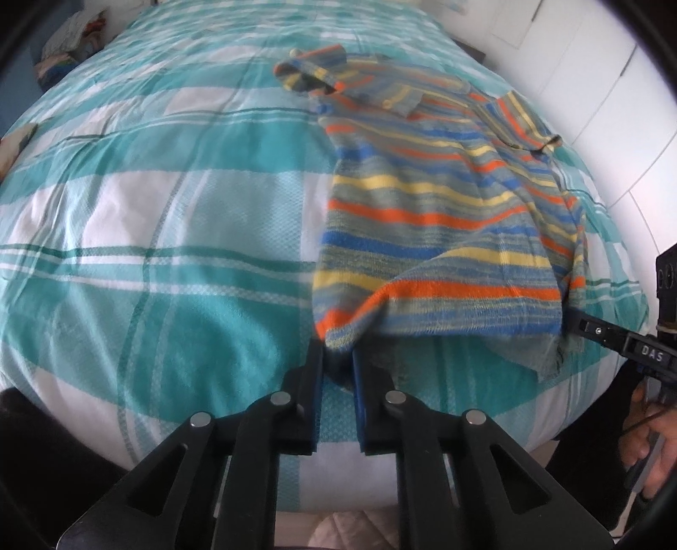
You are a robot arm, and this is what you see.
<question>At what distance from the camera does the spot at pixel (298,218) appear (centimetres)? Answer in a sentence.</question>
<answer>Measured from the camera, the spot at pixel (298,218) is 16.3 centimetres away.</answer>
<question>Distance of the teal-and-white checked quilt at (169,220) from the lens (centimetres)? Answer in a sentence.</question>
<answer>The distance between the lens and the teal-and-white checked quilt at (169,220) is 14.5 centimetres.</answer>
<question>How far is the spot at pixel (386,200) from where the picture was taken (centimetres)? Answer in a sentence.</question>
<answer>The distance between the lens and the spot at pixel (386,200) is 17.2 centimetres.</answer>
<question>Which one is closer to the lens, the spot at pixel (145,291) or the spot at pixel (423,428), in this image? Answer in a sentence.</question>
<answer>When the spot at pixel (145,291) and the spot at pixel (423,428) are compared by distance to the camera, the closer is the spot at pixel (423,428).</answer>
